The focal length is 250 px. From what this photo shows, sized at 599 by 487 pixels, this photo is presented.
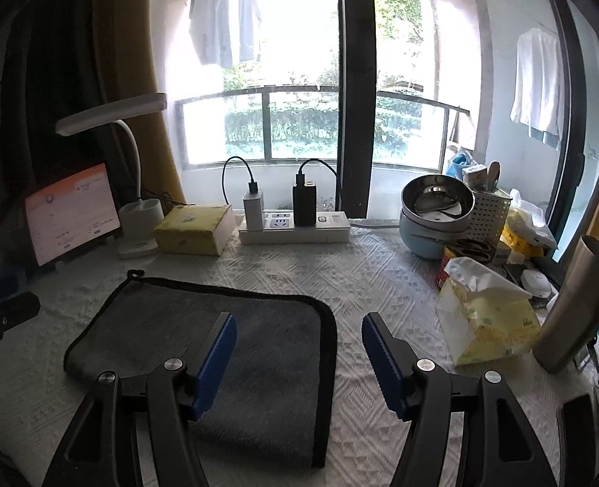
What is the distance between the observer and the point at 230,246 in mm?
407

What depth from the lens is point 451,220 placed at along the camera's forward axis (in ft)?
0.950

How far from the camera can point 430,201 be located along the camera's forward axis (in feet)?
1.150

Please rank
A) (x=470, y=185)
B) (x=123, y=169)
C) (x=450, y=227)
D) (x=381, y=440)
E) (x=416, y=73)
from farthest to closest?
(x=416, y=73) → (x=123, y=169) → (x=470, y=185) → (x=450, y=227) → (x=381, y=440)

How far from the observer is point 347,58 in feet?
1.344

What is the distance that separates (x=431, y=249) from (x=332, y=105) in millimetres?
405

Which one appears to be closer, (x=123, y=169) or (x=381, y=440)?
(x=381, y=440)

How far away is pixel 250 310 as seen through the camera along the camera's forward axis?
27.3cm

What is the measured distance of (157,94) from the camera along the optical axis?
8.54 inches

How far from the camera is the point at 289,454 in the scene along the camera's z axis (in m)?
0.128

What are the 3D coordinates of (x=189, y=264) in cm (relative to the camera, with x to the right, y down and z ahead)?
(-17.6, 3.2, 36.4)

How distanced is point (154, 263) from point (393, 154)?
2059mm

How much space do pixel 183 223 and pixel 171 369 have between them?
1.148ft

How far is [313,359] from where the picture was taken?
0.213 m

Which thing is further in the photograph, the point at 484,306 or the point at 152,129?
the point at 152,129

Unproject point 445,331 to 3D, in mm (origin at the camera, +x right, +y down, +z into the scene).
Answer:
(166, 98, 230)

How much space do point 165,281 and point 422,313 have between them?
0.352m

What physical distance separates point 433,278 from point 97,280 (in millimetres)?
545

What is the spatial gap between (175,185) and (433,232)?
498mm

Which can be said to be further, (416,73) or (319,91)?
(416,73)

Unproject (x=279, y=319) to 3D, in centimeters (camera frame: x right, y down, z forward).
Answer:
(-2.2, 8.3, 26.2)

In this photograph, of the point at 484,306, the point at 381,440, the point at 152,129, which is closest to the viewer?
the point at 381,440

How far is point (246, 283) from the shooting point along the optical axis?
32.9cm
